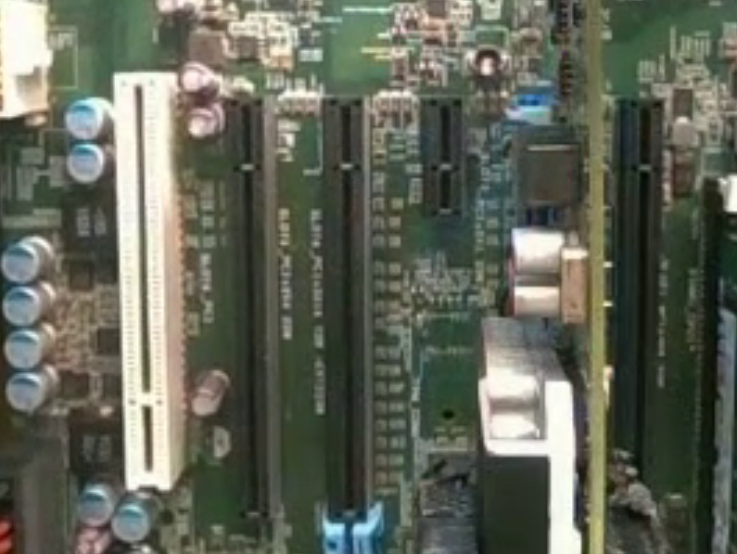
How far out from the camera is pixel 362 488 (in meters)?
0.243

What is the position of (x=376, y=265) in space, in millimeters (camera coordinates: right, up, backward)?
(2, 3, -238)

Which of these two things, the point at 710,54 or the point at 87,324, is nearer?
the point at 710,54

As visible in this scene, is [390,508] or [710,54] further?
[390,508]

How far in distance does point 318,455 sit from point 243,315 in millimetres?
35

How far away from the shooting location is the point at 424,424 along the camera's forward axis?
24.4 centimetres

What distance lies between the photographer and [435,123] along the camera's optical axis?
0.222m

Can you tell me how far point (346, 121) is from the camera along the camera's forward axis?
226mm

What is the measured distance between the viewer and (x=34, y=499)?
0.234 m

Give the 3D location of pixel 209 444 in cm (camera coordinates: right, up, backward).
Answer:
(-3.4, -3.6, -24.7)

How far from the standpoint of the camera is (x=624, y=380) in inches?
9.31

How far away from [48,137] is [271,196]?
0.049 metres

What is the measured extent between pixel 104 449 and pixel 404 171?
0.088 meters

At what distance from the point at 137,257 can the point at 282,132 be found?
3.9 cm

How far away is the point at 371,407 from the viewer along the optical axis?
0.242 metres

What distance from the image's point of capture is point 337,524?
0.779ft

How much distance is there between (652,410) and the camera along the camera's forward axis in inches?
9.31

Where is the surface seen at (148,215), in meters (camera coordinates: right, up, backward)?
(-0.044, 0.013, -0.227)

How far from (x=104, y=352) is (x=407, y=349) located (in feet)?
0.215

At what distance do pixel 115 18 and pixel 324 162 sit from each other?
0.054 meters
